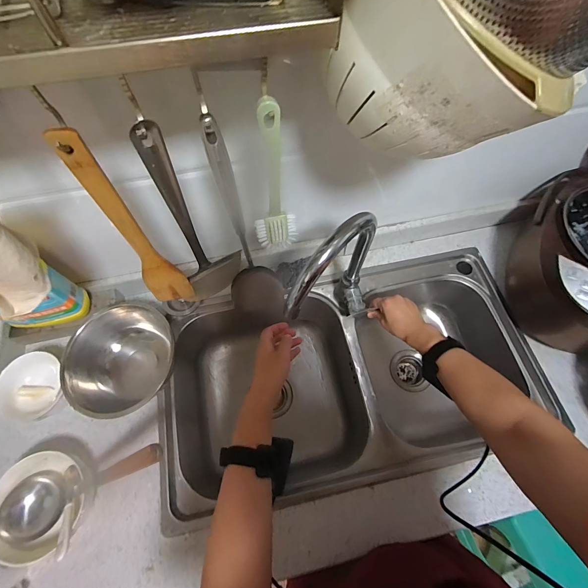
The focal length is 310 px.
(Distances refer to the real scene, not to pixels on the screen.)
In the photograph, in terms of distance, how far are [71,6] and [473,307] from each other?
0.831m

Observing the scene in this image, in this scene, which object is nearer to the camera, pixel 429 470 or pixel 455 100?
pixel 455 100

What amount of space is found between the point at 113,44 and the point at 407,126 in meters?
0.222

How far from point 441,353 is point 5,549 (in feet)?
2.408

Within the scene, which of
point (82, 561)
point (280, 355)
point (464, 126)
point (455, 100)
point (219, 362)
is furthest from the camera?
point (219, 362)

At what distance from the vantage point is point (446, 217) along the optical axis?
2.432 feet

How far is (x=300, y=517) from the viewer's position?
54.2 cm

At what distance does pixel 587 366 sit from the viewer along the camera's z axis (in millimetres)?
627

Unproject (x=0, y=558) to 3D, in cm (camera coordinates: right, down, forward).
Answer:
(-44.2, 39.7, 46.6)

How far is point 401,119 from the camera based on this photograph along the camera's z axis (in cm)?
25.1

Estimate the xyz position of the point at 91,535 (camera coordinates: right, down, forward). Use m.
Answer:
(-0.340, 0.405, 0.522)

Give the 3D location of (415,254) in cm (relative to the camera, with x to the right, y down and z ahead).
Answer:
(29.5, -9.6, 77.2)

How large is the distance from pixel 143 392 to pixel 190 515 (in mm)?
243

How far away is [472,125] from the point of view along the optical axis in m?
0.241

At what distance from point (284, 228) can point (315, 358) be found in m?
0.488

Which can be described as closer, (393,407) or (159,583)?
(159,583)

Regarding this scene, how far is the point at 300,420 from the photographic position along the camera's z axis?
778 millimetres

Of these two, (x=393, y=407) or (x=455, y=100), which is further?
(x=393, y=407)

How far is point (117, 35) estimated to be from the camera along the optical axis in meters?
0.221

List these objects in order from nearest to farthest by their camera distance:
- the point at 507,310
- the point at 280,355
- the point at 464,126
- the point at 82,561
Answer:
the point at 464,126
the point at 280,355
the point at 82,561
the point at 507,310

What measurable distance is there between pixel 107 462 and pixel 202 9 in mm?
681

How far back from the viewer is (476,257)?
752 mm

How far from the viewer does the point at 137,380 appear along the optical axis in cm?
63.8
